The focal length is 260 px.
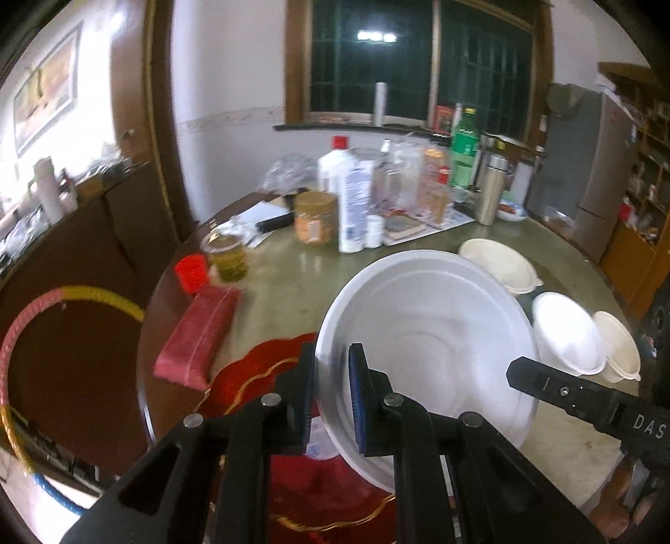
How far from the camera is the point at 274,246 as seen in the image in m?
0.502

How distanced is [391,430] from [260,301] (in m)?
0.341

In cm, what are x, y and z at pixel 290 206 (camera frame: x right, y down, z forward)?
(-10.6, -19.5, 63.1)

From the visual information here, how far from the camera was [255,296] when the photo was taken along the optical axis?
39.3 centimetres

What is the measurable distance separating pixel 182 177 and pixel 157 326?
1.453 metres

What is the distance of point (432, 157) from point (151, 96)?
4.945 ft

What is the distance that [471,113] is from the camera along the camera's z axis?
0.694 meters

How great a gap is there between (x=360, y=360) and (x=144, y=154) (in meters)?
1.546

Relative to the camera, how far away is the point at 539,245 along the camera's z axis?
22.61 inches

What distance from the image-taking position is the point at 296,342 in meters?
0.241

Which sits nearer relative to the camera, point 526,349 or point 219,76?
point 526,349

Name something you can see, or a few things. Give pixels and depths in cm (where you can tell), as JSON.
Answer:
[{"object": "round green-topped worktop", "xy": [292, 285], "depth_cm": 41.6}, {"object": "white foam bowl", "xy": [565, 334]}]

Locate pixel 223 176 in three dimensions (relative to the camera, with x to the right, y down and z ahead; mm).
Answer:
(-755, -742, 1581)

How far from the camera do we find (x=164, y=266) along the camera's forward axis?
127.6 cm

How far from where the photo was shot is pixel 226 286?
16.19 inches

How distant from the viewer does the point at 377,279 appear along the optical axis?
0.136 meters

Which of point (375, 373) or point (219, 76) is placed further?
point (219, 76)

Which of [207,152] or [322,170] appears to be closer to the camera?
[322,170]
